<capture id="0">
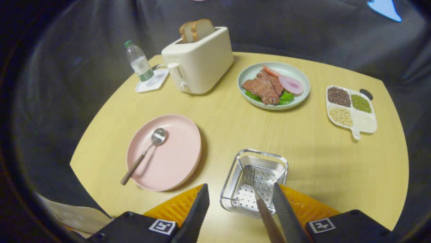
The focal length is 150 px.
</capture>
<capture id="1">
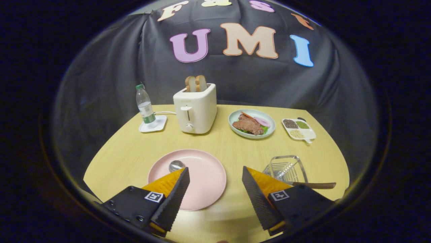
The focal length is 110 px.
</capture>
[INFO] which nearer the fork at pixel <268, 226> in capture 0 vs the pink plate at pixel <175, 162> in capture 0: The fork.
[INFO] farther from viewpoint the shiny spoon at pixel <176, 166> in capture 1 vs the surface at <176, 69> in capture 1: The surface at <176, 69> in capture 1.
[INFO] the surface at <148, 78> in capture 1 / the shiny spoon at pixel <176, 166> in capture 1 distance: 84.9 centimeters.
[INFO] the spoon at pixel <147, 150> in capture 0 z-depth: 35.6 centimeters.
